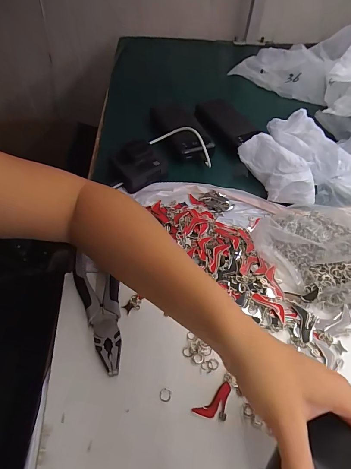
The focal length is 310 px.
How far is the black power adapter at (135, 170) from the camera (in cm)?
49.4
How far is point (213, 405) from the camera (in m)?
0.314
